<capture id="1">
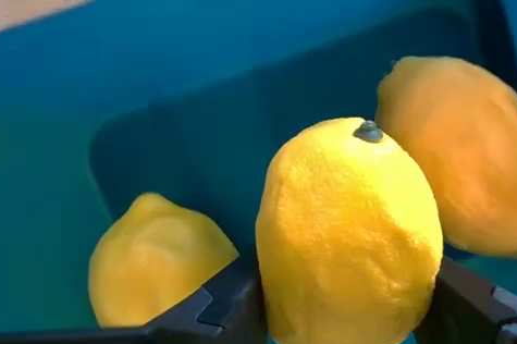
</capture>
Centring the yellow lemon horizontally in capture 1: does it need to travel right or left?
left
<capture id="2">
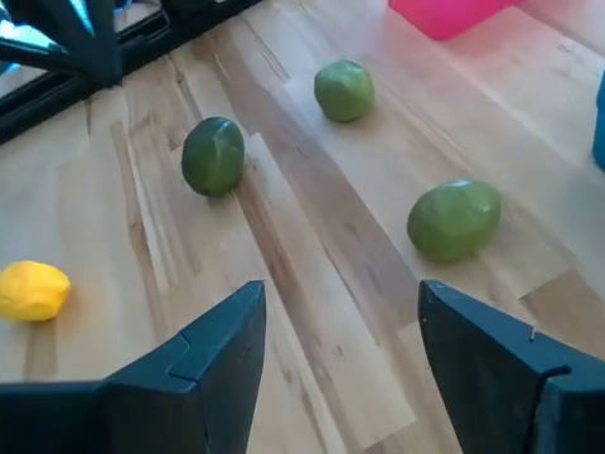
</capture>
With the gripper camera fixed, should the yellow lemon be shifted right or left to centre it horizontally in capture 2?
right
